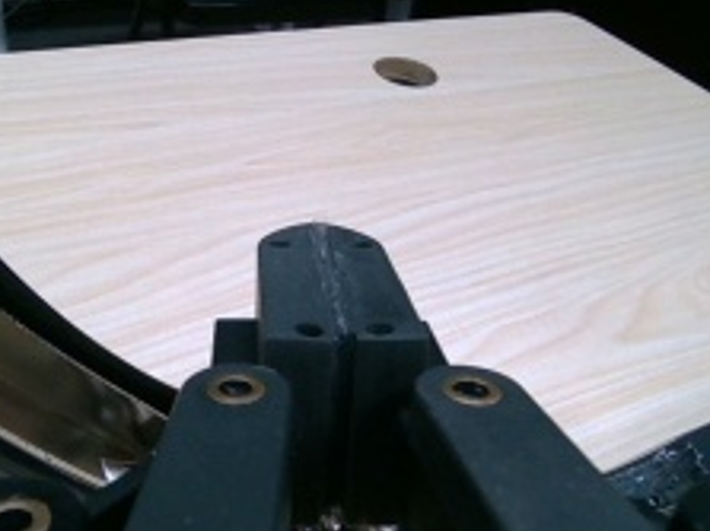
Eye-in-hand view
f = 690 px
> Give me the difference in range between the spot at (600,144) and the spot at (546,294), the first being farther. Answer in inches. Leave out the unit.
5.4
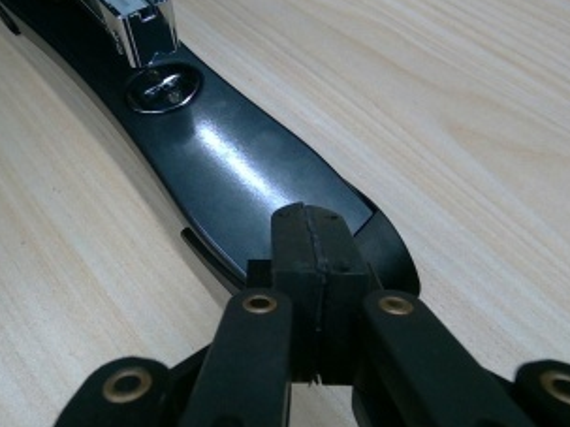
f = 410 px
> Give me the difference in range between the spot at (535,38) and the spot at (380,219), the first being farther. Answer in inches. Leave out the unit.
2.7
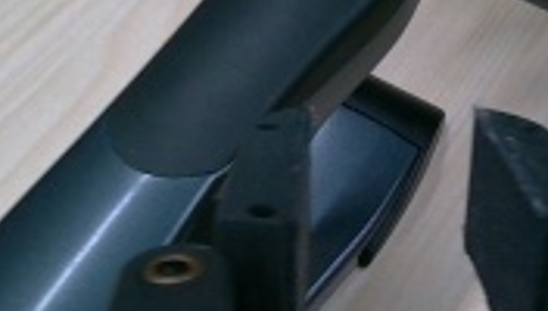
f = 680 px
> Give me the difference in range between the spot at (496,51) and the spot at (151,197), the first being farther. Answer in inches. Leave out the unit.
5.0
